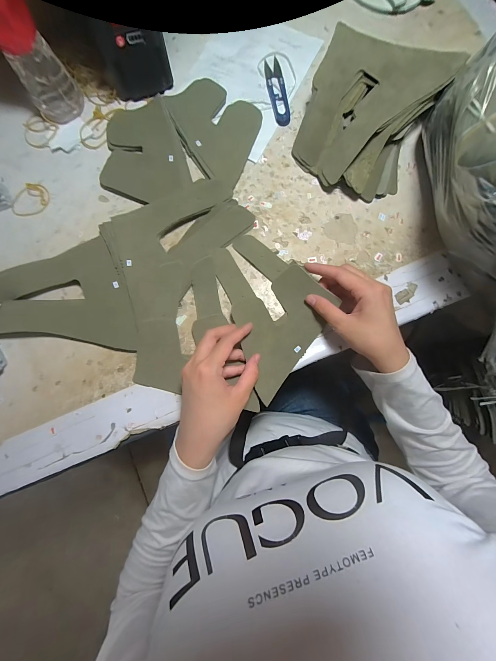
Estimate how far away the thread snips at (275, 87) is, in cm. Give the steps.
Endpoints: (273, 57), (287, 125)
Real size ~ 9.4 cm
Apparent size = sqrt((287 - 273)**2 + (125 - 57)**2) = 69 px
Focal length ~ 270 px
Distance = focal length * real size / apparent size = 270 * 9.4 / 69 = 36.8 cm
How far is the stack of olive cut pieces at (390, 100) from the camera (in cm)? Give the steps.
Endpoints: (392, 42), (327, 188)
Real size ~ 19.5 cm
Apparent size = sqrt((392 - 327)**2 + (188 - 42)**2) = 160 px
Distance = focal length * real size / apparent size = 270 * 19.5 / 160 = 32.9 cm
